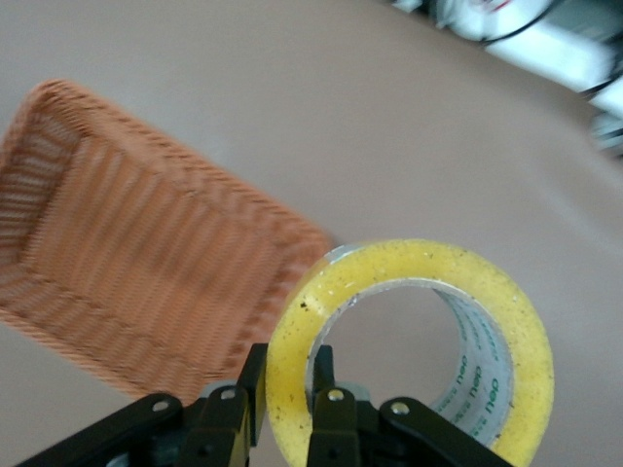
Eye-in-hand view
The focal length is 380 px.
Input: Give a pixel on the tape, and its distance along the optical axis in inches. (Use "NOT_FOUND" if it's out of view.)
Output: (x=409, y=355), 17.5 inches
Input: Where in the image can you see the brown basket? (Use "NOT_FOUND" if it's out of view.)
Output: (x=146, y=263)
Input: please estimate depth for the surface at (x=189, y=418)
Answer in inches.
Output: 4.6 inches
